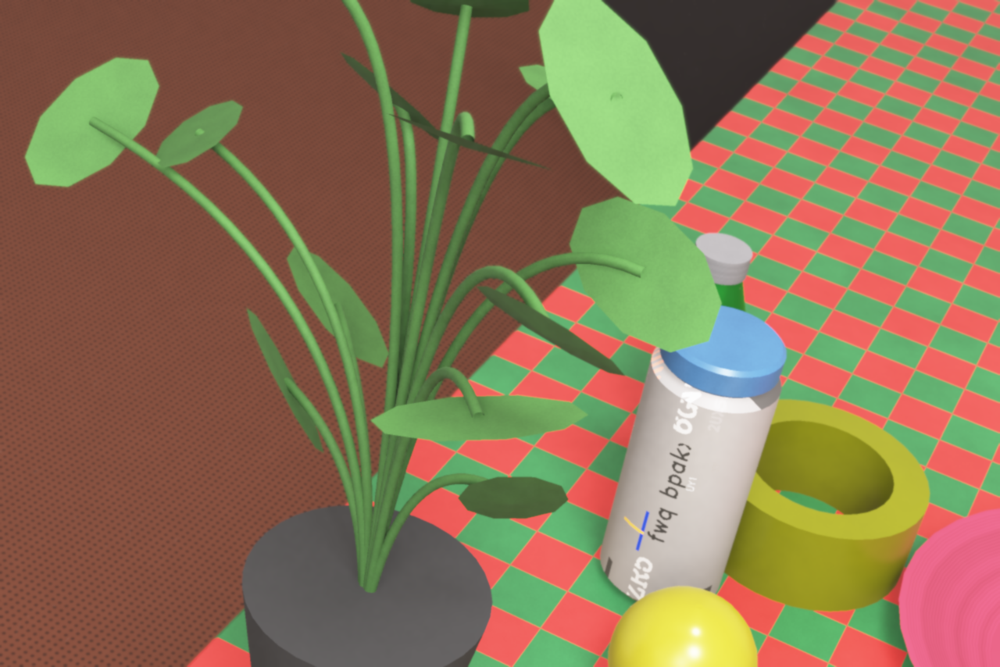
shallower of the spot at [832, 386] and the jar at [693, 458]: The jar at [693, 458].
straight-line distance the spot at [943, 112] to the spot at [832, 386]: 438 mm.
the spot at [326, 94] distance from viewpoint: 2906 mm.
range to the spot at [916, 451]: 1020 mm.
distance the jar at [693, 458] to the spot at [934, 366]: 340 mm.
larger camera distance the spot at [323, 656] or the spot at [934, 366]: The spot at [934, 366].
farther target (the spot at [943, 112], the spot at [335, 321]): The spot at [943, 112].
